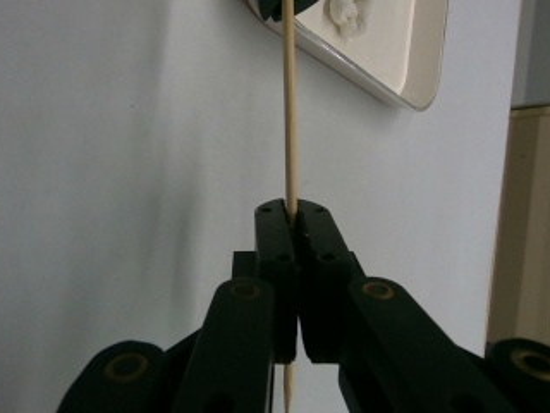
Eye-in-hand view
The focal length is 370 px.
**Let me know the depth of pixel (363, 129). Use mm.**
It's roughly 201 millimeters from the lens.

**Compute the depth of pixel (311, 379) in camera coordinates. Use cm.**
Roughly 18.0 centimeters.

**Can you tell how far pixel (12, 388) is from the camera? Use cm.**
It's roughly 8.9 centimeters from the lens.

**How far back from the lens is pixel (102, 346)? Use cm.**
Approximately 10.5 centimeters.

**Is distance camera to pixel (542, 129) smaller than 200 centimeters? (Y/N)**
Y

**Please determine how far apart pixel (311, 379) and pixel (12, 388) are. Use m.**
Around 0.129 meters.

